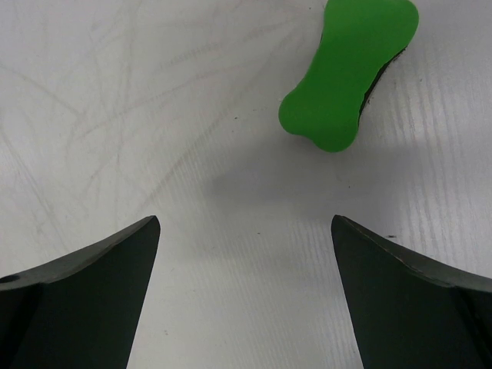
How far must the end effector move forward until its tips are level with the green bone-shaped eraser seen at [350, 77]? roughly 4.7 cm
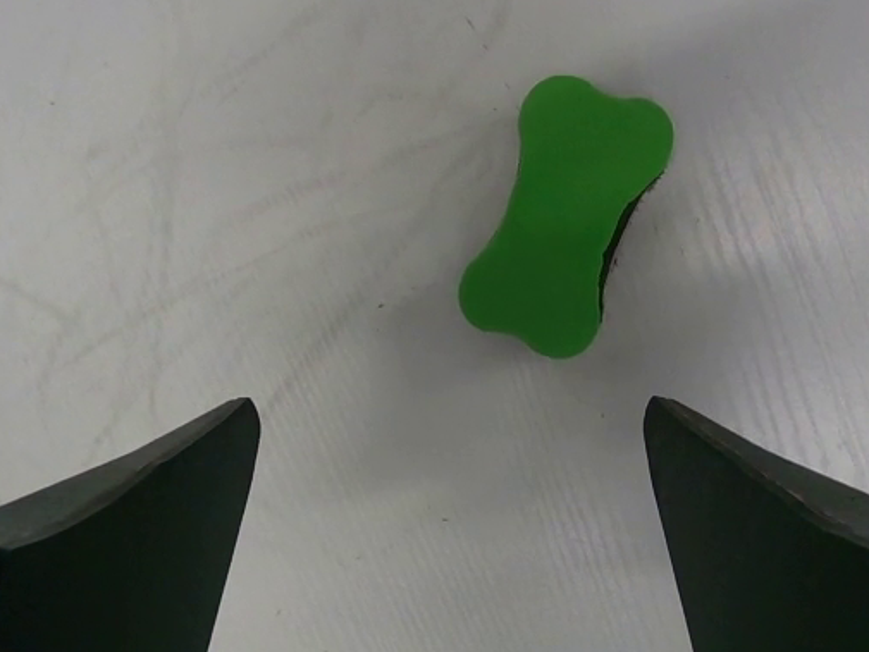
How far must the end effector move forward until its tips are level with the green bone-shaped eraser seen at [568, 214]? roughly 5.7 cm
